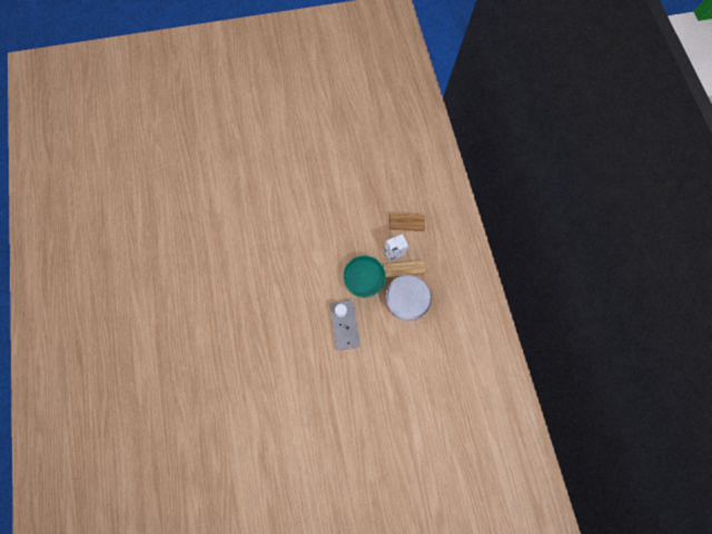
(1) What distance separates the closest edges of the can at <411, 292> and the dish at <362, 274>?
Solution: Around 0.9 cm
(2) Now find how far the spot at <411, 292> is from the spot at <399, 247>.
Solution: Around 8.5 cm
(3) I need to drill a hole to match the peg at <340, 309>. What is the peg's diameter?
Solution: Around 2.1 cm
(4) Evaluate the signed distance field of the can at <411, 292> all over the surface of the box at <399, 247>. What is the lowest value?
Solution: Around 4.1 cm
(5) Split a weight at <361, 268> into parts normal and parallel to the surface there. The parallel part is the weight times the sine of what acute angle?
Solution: Around 0°
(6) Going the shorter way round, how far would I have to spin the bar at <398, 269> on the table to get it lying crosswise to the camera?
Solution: Around 7°
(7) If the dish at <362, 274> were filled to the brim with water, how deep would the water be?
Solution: Around 2.1 cm
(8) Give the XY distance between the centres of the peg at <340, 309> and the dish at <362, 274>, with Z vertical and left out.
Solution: Around 8.0 cm
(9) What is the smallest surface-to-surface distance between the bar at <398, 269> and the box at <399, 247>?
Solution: Around 0.8 cm
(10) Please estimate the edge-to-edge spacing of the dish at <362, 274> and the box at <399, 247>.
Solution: Around 2.1 cm
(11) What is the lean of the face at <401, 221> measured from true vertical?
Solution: Around 89°
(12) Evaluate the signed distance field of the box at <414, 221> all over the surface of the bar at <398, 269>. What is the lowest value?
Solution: Around 6.2 cm
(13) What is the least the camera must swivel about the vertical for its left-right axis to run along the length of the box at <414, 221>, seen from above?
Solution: Around 3°
